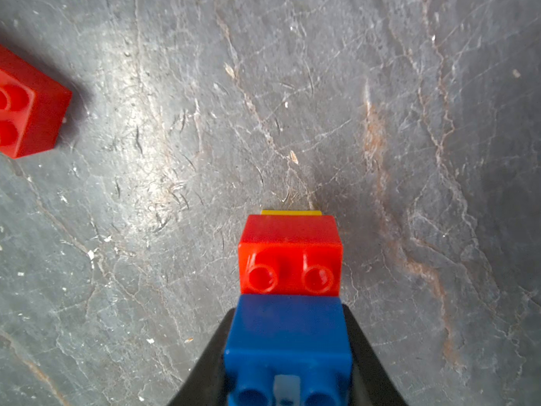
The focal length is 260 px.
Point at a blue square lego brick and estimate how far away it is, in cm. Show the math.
Location: (288, 337)
Edges: (224, 357), (351, 357)
Apparent size = 351 - 224 = 127 px
Physical size ≈ 3.3 cm
Depth = focal length × physical size / apparent size = 260 × 3.3 / 127 = 6.8 cm
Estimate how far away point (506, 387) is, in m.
0.171
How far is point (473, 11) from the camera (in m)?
0.107
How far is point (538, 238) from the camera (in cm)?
13.8
